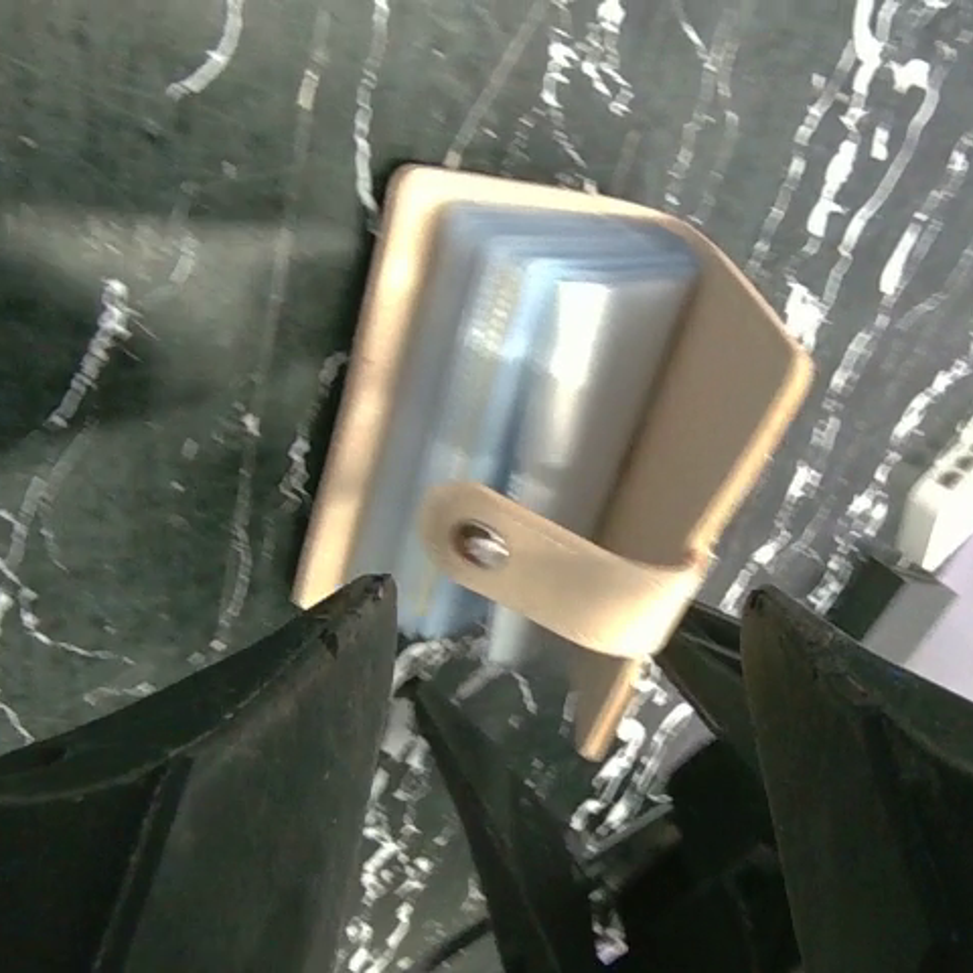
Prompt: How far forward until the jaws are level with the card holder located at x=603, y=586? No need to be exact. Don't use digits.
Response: Two centimetres

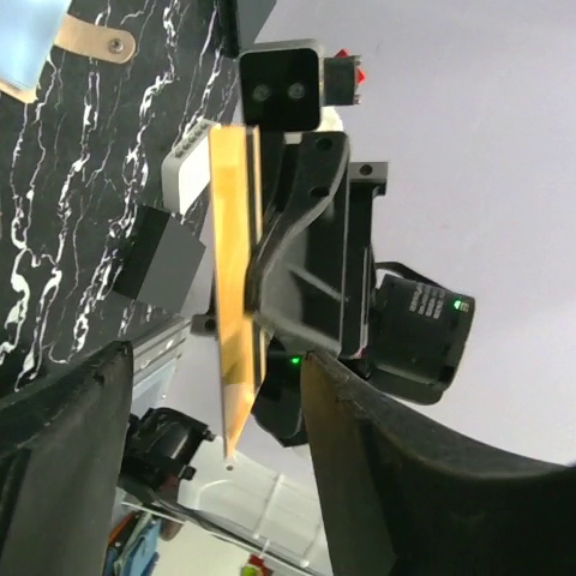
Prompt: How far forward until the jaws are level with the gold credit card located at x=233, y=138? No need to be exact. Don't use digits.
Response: Three centimetres

